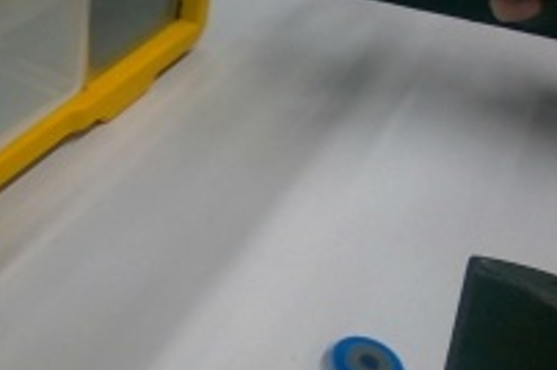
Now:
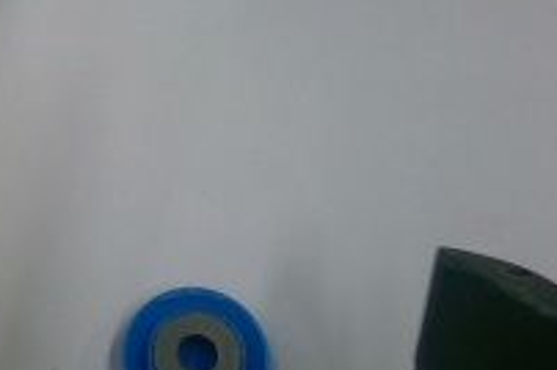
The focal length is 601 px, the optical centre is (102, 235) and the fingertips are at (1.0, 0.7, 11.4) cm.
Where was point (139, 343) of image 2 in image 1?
[341, 352]
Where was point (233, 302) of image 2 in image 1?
[390, 347]
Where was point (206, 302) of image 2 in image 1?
[376, 344]
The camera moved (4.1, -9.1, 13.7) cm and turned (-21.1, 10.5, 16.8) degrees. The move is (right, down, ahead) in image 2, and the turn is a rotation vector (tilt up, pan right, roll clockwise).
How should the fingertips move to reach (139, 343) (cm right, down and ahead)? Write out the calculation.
Match in image 1: (341, 352)
Lens distortion: small
With the camera's turn undone = (341, 352) rotated by (21.1, -10.5, -16.8) degrees = (214, 74)
Disparity in y = 74 − 343 = -269 px
Pixels from centre = 74 − 235 = -161 px
Depth = (focal length × move down − pixels from centre × move ahead) ÷ disparity = (601 × (-9.1) − (-161) × 13.7) ÷ (-269) = (-5469.1 − (-2205.7)) ÷ (-269) = -3263.4 ÷ (-269) = 12.1 cm
Right of the camera = (x − centre x) × depth ÷ focal length = (139 − 102) × 12.1 ÷ 601 = 0.7 cm
Down from the camera = (y − centre y) × depth ÷ focal length = (343 − 235) × 12.1 ÷ 601 = 2.2 cm
Offset = (right, down, depth) − fingertips = (0.7, 2.2, 12.1) − (1.0, 0.7, 11.4) = (-0.3, 1.5, 0.7) cm
Is that point where the fingertips would close? maybe
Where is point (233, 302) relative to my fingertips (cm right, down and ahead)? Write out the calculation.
Match in image 1: (390, 347)
Lens distortion: small
With the camera's turn undone = (390, 347) rotated by (21.1, -10.5, -16.8) degrees = (256, 57)
Disparity in y = 57 − 302 = -245 px
Pixels from centre = 57 − 235 = -178 px
Depth = (focal length × move down − pixels from centre × move ahead) ÷ disparity = (601 × (-9.1) − (-178) × 13.7) ÷ (-245) = (-5469.1 − (-2438.6)) ÷ (-245) = -3030.5 ÷ (-245) = 12.4 cm
Right of the camera = (x − centre x) × depth ÷ focal length = (233 − 102) × 12.4 ÷ 601 = 2.7 cm
Down from the camera = (y − centre y) × depth ÷ focal length = (302 − 235) × 12.4 ÷ 601 = 1.4 cm
Offset = (right, down, depth) − fingertips = (2.7, 1.4, 12.4) − (1.0, 0.7, 11.4) = (1.7, 0.7, 1.0) cm
Is that point where the fingertips would close? maybe
